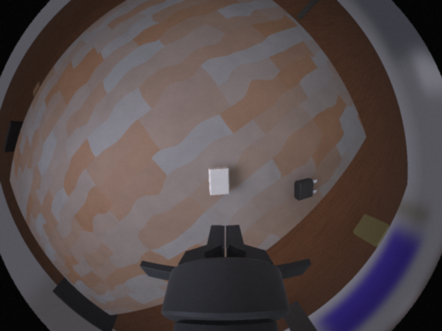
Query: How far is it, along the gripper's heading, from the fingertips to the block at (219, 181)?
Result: Along the gripper's pointing direction, the block at (219, 181) lies ahead of the fingertips by 3.9 inches.
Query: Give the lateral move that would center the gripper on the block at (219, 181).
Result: Seen from the wrist camera, the block at (219, 181) is offset from the fingertips by 0.3 inches to the left.
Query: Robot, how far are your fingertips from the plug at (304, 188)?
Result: From the fingertips, the distance to the plug at (304, 188) comes to 7.7 inches.
